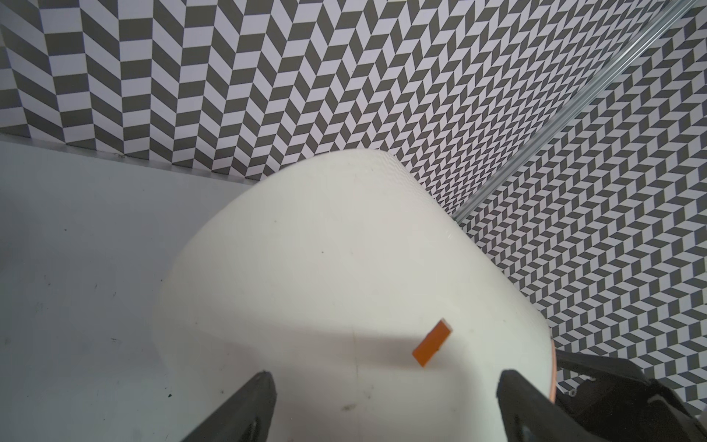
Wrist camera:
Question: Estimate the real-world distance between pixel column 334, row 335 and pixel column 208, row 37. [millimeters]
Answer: Just about 360 millimeters.

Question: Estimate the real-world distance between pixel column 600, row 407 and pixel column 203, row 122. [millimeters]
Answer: Just about 519 millimeters.

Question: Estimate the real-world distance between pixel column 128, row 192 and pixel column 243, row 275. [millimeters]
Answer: Just about 324 millimeters.

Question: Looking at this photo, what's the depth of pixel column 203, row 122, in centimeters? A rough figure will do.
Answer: Maybe 35 centimeters.

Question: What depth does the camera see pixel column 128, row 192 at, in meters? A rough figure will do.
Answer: 0.31 meters from the camera.

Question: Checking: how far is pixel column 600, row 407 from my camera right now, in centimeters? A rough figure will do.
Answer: 18 centimeters.

